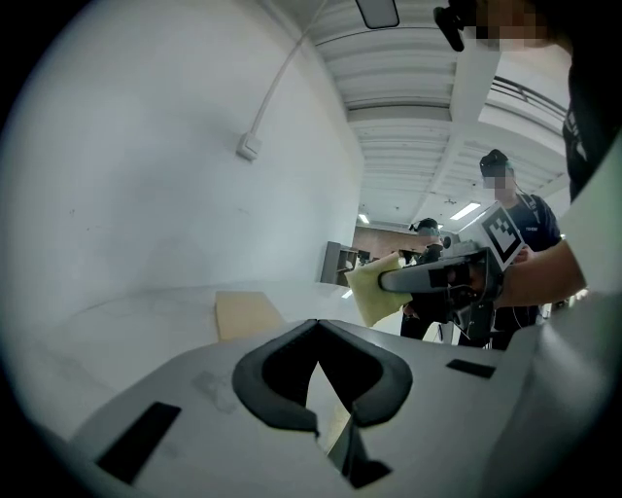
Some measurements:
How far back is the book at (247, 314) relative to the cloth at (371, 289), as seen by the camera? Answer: about 14.6 cm
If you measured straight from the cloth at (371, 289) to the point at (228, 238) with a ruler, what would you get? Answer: about 56.6 cm
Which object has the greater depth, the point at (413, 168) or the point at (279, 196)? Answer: the point at (413, 168)
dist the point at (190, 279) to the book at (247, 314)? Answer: about 30.2 cm
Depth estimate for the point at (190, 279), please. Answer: about 42.8 cm
